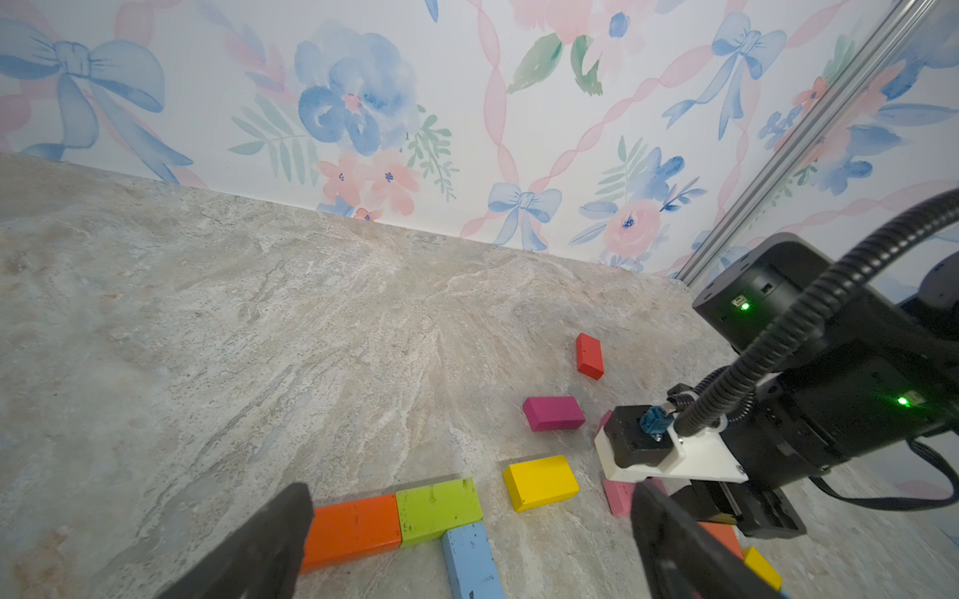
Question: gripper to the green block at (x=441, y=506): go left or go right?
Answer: Left, I think.

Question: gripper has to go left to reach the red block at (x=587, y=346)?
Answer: nope

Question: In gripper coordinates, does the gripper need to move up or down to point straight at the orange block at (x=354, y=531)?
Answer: In the gripper's own frame, the vertical direction toward the orange block at (x=354, y=531) is down.

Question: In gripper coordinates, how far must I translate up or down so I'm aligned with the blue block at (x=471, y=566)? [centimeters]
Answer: The up/down offset of the blue block at (x=471, y=566) from the tool axis, in the tool frame, is 14.7 cm down.

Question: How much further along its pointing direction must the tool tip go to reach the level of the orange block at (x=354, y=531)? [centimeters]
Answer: Approx. 6.2 cm.

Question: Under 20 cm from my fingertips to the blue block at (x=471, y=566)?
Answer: yep

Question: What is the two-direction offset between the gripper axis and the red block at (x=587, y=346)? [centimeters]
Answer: To line the gripper up with the red block at (x=587, y=346) in its own frame, it should move 14.7 cm to the right and 15.0 cm down.

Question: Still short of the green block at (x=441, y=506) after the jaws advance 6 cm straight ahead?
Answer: yep

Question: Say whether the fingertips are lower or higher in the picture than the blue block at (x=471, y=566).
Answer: In the picture, the fingertips appear higher than the blue block at (x=471, y=566).

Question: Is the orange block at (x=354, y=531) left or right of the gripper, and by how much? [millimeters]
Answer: 72 mm to the left to line up with the orange block at (x=354, y=531).

